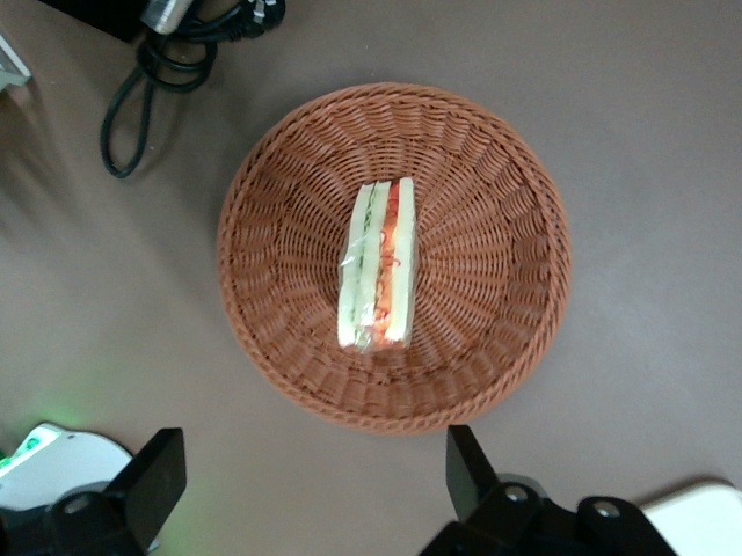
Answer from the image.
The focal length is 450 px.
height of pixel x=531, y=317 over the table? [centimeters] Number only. 4.5
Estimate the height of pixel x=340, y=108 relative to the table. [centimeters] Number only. 5.0
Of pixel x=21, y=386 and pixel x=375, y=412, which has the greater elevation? pixel x=375, y=412
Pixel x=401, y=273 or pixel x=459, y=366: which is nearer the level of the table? pixel x=459, y=366
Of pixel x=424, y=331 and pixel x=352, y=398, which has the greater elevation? pixel x=352, y=398
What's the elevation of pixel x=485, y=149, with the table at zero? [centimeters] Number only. 3.5
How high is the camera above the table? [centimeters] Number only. 41.8
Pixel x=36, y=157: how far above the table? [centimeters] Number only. 0.0
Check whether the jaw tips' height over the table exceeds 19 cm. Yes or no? Yes
